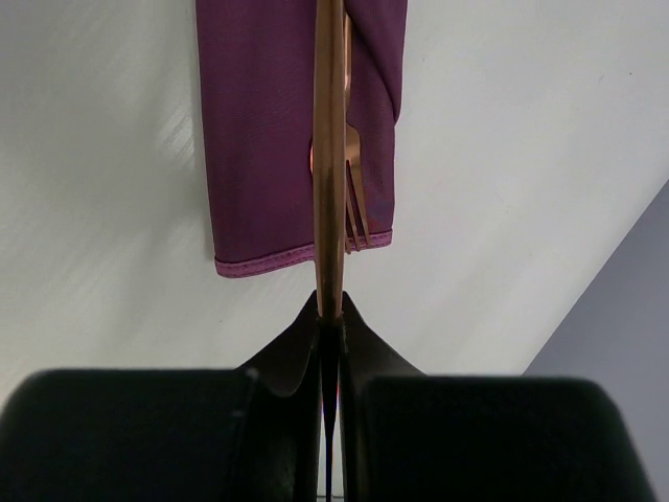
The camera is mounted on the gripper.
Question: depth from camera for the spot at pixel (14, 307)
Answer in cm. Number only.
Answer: 15.2

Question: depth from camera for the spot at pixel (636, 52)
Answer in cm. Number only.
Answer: 31.7

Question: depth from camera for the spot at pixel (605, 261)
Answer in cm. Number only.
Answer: 46.9

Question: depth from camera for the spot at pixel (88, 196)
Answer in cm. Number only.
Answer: 15.0

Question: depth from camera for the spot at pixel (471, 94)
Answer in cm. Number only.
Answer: 23.7

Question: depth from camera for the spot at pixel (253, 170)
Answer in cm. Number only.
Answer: 16.6

